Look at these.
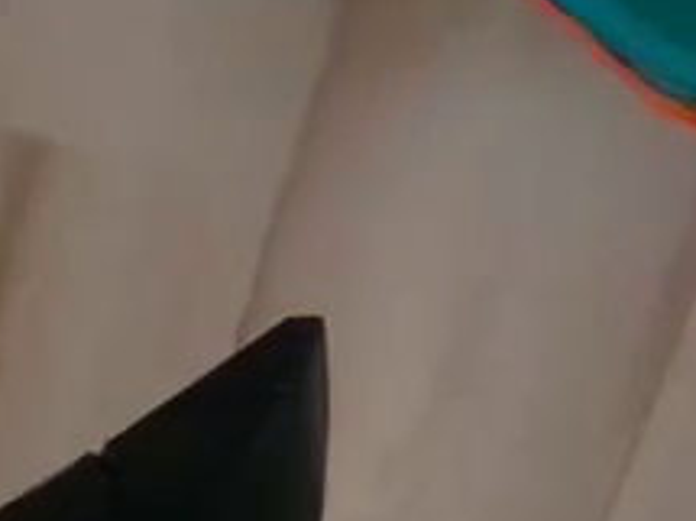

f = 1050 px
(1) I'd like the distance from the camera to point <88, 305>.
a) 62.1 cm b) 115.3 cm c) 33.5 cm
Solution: c
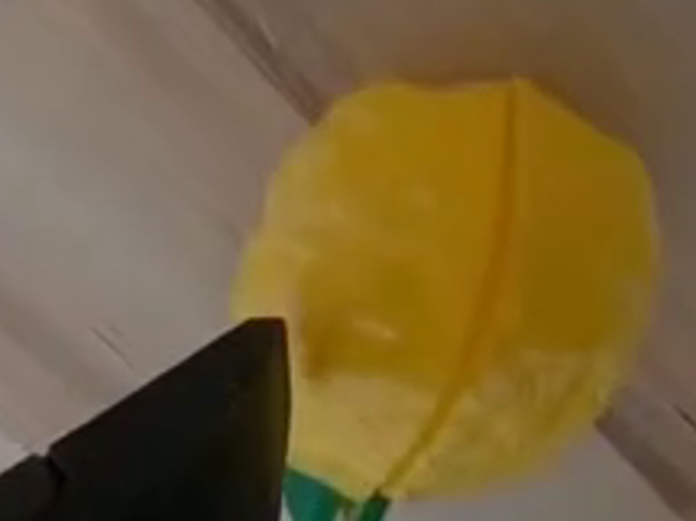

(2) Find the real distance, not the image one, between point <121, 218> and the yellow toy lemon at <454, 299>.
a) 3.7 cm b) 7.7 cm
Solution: b
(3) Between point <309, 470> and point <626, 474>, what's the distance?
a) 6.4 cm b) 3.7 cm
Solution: a
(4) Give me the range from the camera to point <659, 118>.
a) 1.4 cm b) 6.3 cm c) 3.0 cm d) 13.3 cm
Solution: d
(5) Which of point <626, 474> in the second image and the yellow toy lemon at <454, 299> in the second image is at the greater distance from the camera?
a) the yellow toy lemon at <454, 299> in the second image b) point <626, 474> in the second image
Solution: b
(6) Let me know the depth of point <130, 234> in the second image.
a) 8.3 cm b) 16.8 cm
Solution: b
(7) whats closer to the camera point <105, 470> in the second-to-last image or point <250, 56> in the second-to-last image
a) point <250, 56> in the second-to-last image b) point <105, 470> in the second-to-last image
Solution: b
